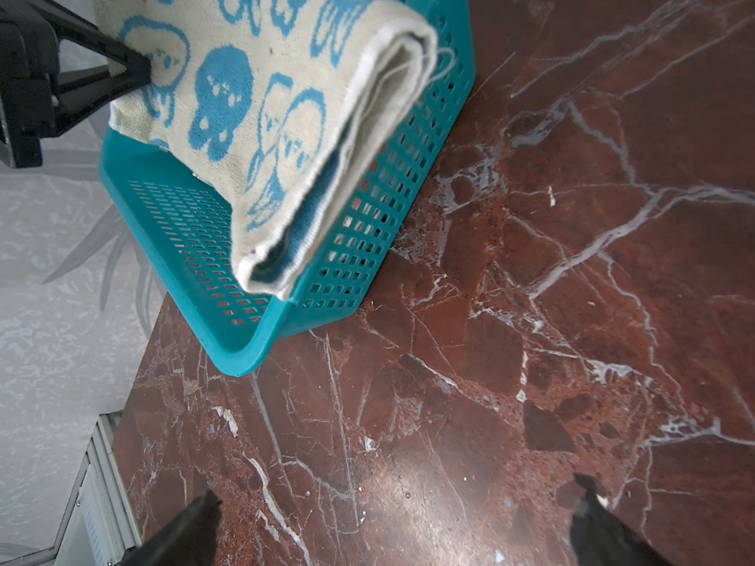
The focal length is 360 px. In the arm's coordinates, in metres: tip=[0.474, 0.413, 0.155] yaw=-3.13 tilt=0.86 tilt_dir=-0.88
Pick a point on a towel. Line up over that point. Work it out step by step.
Towel: pixel (288, 78)
Going straight down, the gripper lands at: (526, 435)
Error right in the picture ≈ -0.079 m
Error up in the picture ≈ 0.177 m
Picture right, in the arm's axes = (cos(yaw), sin(yaw)) = (cos(-3.13), sin(-3.13)) = (-1.000, -0.012)
Picture up, in the arm's axes = (-sin(yaw), cos(yaw)) = (0.012, -1.000)
Move = error right × picture right + error up × picture up = -0.079 × (-1.000, -0.012) + 0.177 × (0.012, -1.000) = (0.081, -0.176) m
Goal = tip + move = (0.474, 0.413) + (0.081, -0.176) = (0.555, 0.237) m
Distance to move = √(0.081² + (-0.176)²) = 0.194 m
Lined up before the move (within 0.02 m)? 0.194 ≥ 0.02, so no
